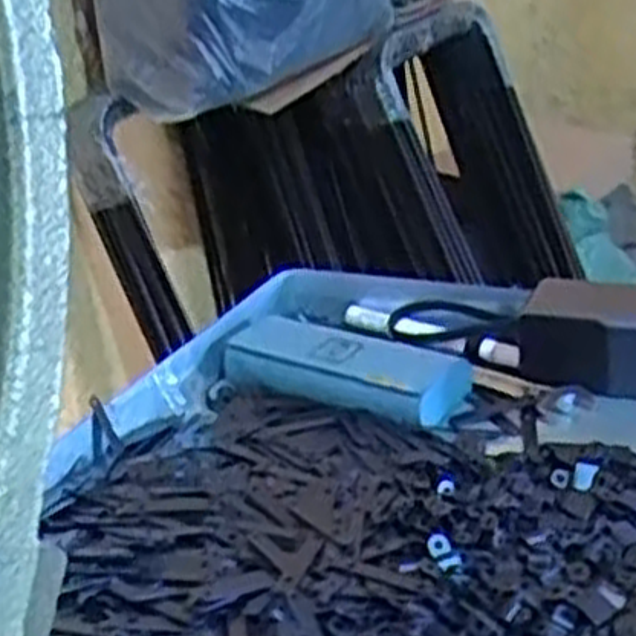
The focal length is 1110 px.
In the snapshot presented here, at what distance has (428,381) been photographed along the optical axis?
25.77 inches

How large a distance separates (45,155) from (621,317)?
48.9 centimetres

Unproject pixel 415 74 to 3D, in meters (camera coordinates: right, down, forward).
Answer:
(0.161, -0.403, 1.848)

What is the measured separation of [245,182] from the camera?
1.73 meters

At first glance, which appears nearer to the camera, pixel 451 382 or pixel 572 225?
pixel 451 382

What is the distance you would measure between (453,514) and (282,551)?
0.286 feet

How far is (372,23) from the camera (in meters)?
1.52

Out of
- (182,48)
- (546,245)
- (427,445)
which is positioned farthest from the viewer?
(546,245)

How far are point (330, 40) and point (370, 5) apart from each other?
0.260 feet

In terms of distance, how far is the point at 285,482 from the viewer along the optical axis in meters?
0.60

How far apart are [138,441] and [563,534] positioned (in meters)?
0.27

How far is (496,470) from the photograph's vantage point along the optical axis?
0.60 m

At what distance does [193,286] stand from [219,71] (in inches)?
19.39

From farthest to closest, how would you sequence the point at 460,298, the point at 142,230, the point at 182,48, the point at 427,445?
the point at 142,230 > the point at 182,48 > the point at 460,298 > the point at 427,445

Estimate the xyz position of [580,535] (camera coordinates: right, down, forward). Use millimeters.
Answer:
(126, 105, 533)

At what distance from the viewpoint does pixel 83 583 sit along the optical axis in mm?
522

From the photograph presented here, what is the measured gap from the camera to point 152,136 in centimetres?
167.7

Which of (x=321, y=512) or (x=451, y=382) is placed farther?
(x=451, y=382)

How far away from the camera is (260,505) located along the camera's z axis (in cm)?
57.6

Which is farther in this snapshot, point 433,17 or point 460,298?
point 433,17

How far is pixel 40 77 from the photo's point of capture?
198 millimetres

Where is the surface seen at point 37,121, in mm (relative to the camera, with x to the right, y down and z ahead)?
(-50, -35, 199)

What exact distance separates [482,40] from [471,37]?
0.02 meters
